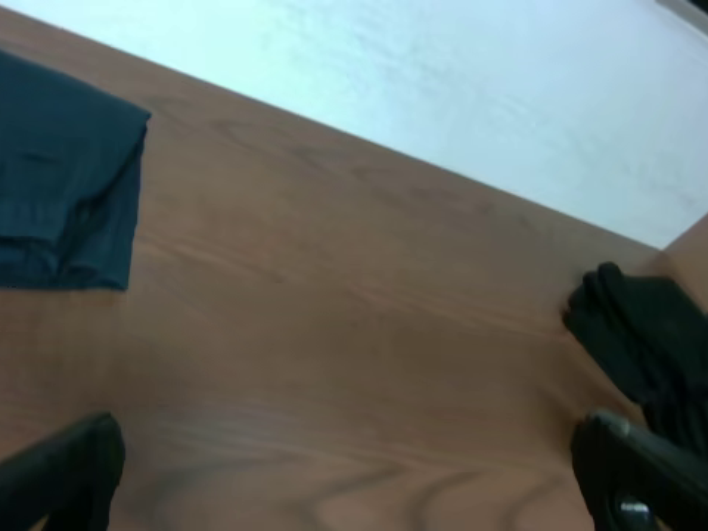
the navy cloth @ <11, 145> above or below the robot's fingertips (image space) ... above
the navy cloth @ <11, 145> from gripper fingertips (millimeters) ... 432
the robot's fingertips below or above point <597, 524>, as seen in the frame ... above
